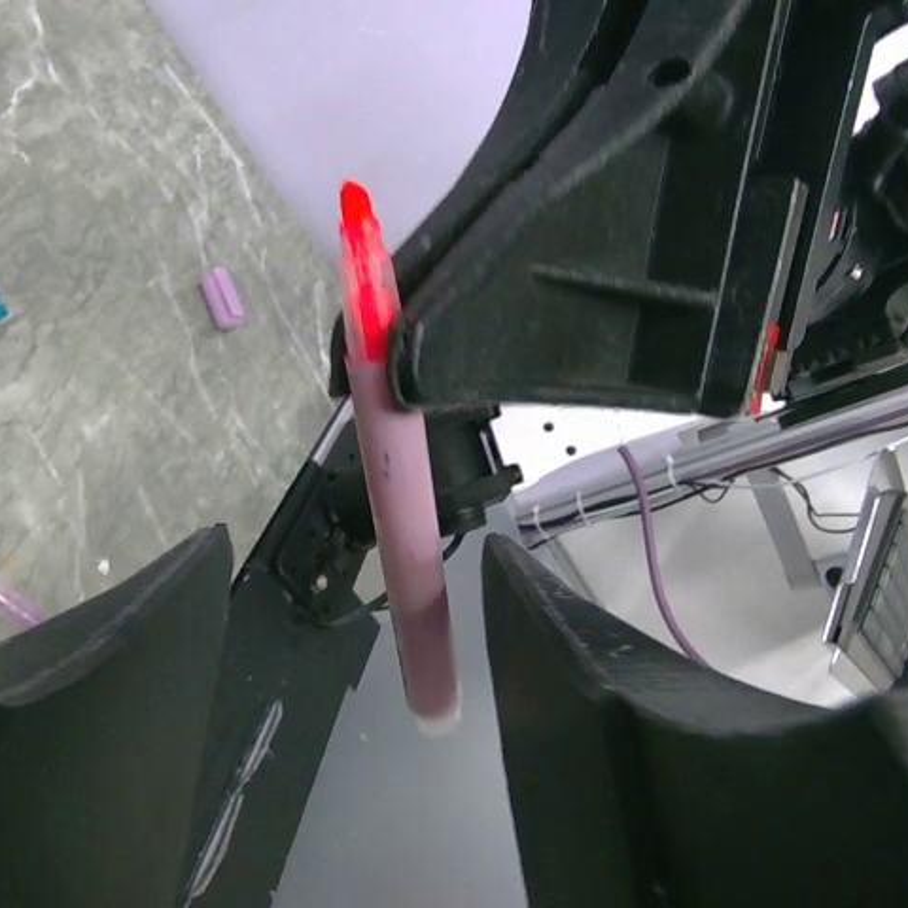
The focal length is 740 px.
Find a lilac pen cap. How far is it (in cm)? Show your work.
Position in the image: (222, 299)
Endpoints: (213, 270), (233, 329)
Size in pixels = sqrt((233 - 213)^2 + (329 - 270)^2) = 62 px
True size ≈ 4.6 cm
Distance = focal length * true size / size in pixels = 740 * 4.6 / 62 = 54.9 cm
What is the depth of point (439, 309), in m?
0.114
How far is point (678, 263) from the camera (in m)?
0.146
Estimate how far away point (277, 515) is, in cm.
53.7
